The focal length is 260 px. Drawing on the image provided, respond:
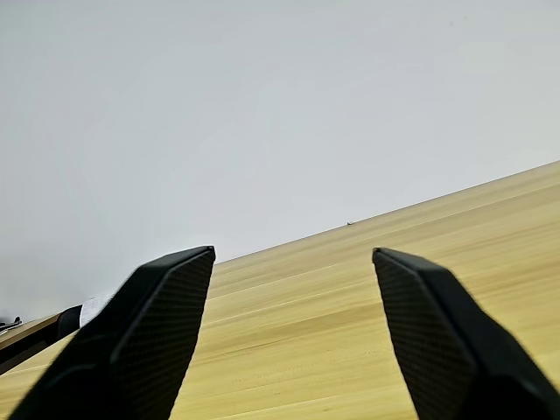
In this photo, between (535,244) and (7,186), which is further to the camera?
(7,186)

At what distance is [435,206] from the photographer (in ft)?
2.201

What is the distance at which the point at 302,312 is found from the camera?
0.350 m

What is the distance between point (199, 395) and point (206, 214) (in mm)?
656

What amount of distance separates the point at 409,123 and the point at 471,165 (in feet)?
0.672

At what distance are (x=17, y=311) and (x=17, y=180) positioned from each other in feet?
1.756

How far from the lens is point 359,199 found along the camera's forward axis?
2.578 feet

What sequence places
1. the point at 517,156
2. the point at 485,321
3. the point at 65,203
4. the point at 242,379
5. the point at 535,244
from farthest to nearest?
the point at 65,203
the point at 517,156
the point at 535,244
the point at 242,379
the point at 485,321

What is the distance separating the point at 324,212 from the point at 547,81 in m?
0.652

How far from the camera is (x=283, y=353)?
27.8 centimetres

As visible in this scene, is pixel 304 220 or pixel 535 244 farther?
pixel 304 220

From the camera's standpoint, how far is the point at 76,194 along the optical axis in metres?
0.893

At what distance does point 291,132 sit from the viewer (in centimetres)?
76.8

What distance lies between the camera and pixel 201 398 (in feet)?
0.814

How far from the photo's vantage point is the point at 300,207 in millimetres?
811

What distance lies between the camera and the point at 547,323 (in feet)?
0.683

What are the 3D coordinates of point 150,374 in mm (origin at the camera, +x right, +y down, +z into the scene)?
(-30, 33, 60)

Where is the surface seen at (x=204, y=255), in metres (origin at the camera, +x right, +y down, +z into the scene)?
(-0.027, 0.010, 0.092)

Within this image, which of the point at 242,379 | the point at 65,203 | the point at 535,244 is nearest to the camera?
the point at 242,379

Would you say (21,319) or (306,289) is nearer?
(306,289)

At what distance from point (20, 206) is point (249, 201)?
833mm

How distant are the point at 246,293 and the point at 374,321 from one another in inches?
10.38

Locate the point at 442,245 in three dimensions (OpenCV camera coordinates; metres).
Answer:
(0.254, 0.029, 0.426)
